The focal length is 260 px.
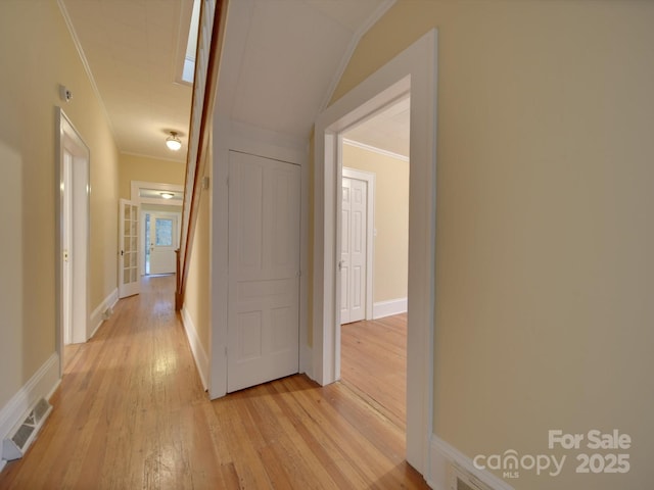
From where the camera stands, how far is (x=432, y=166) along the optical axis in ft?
3.98

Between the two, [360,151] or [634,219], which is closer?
[634,219]

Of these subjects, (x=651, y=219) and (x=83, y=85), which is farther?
(x=83, y=85)

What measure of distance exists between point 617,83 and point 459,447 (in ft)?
4.66

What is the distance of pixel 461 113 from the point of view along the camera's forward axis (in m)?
1.12

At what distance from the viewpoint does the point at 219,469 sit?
1.27m

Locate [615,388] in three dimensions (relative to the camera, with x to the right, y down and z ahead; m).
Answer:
(0.84, 0.42, 0.75)

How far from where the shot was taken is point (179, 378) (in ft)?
6.98

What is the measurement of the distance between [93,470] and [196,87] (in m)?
2.49

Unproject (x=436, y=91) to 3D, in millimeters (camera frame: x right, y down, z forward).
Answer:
(513, -718, 1203)

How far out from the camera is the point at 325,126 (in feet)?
6.35

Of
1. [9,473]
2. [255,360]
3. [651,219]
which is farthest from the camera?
[255,360]

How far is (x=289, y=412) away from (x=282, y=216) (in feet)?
4.63

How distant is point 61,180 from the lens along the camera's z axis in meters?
2.04

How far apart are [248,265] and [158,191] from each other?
4.98 m

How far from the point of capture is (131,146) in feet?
16.2

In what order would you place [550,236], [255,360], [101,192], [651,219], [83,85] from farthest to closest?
[101,192]
[83,85]
[255,360]
[550,236]
[651,219]

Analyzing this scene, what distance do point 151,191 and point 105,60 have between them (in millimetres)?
3696

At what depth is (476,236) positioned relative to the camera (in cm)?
107

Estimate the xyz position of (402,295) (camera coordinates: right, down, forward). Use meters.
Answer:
(1.24, 0.83, 4.24)

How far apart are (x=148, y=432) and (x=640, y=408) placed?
217 centimetres

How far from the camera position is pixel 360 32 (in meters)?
1.62
